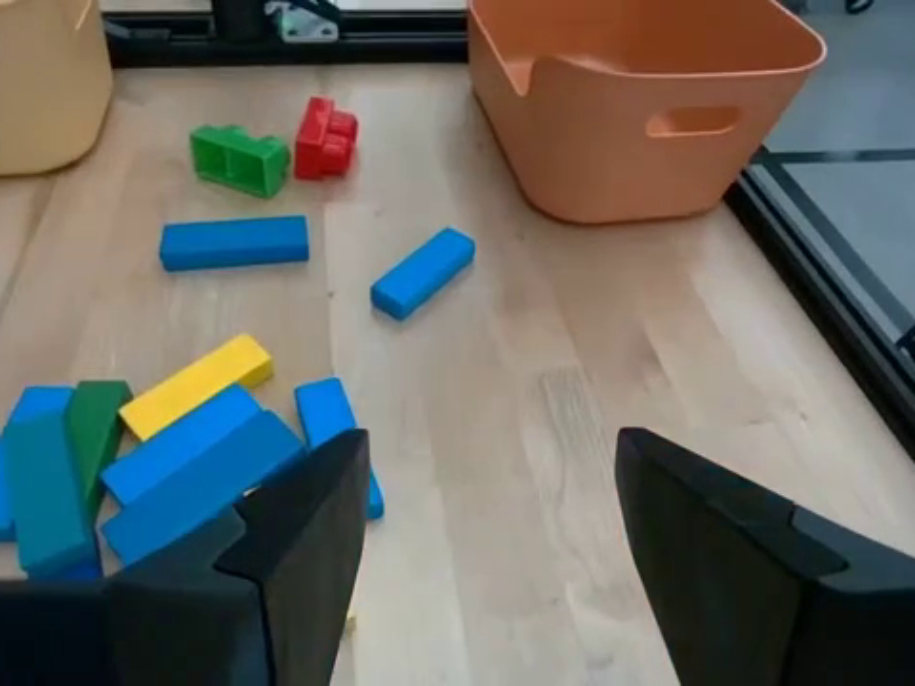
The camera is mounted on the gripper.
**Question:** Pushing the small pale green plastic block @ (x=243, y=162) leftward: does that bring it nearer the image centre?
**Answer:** no

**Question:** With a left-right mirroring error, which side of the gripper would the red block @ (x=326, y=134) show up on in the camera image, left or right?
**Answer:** right

